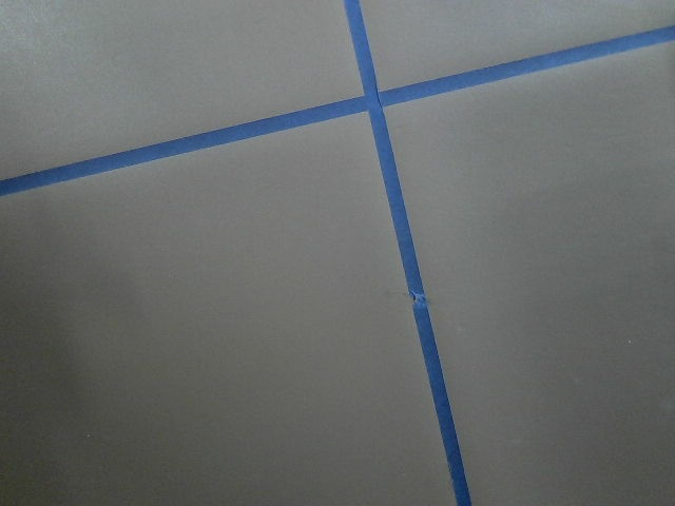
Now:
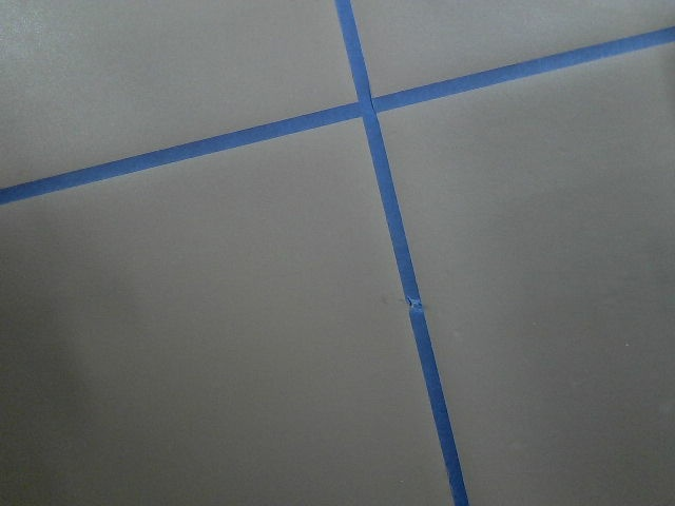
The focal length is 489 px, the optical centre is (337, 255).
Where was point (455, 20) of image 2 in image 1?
[462, 15]
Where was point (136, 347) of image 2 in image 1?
[140, 338]
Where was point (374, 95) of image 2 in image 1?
[381, 89]
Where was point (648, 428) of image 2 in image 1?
[648, 424]
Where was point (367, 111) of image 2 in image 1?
[373, 105]
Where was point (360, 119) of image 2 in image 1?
[366, 113]
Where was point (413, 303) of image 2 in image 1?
[417, 297]
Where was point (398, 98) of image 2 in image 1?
[404, 92]
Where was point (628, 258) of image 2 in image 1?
[631, 255]
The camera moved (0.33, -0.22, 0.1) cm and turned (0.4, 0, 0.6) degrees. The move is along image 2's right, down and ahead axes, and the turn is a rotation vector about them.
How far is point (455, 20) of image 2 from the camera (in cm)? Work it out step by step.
Same point in image 1: (462, 15)
Lens distortion: small
With the camera's turn undone = (462, 15) rotated by (-0.4, 0, -0.6) degrees = (459, 18)
Parallax in x = 459 - 455 = 4 px, too small to triangulate
Depth by eye ≈ 32.4 cm
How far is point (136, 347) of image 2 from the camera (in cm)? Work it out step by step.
Same point in image 1: (140, 338)
Lens distortion: small
With the camera's turn undone = (140, 338) rotated by (-0.4, 0, -0.6) degrees = (141, 344)
Parallax in x = 141 - 136 = 5 px, too small to triangulate
Depth by eye ≈ 33.4 cm
